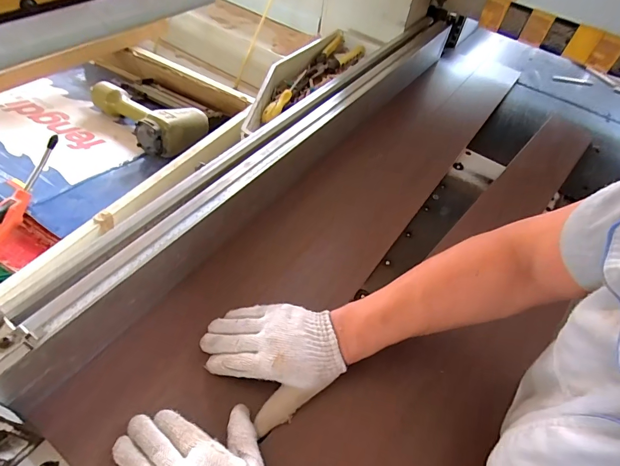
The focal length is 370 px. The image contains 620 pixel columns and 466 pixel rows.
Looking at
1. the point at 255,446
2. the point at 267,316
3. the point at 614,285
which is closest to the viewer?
the point at 614,285

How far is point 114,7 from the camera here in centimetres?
37.3

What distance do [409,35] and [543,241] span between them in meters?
0.817

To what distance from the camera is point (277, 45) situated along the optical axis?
1084 mm

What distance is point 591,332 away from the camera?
282mm

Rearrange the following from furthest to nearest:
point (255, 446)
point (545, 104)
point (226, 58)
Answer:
point (226, 58), point (545, 104), point (255, 446)

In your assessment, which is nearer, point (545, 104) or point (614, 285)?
point (614, 285)

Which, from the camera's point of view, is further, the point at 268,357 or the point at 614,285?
the point at 268,357

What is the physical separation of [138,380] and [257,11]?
1264 millimetres

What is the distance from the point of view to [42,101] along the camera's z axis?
835 mm

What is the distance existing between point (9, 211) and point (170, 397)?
0.361 metres

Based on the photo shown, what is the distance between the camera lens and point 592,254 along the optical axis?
0.306 meters

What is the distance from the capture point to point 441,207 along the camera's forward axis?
0.693 m

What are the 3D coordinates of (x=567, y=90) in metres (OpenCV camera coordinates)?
(0.795, -0.440, 1.139)

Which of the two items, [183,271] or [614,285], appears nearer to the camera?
[614,285]

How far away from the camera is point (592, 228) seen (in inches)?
12.23

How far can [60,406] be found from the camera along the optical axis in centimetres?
41.1

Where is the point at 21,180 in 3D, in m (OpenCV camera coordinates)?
(-0.491, -0.089, 0.628)

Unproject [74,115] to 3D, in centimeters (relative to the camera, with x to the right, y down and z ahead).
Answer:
(-51.4, -25.6, 80.7)

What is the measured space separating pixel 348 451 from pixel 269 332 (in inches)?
5.98

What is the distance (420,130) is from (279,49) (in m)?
0.472

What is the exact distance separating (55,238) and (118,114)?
1.216 ft

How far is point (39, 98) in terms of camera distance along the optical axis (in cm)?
83.9
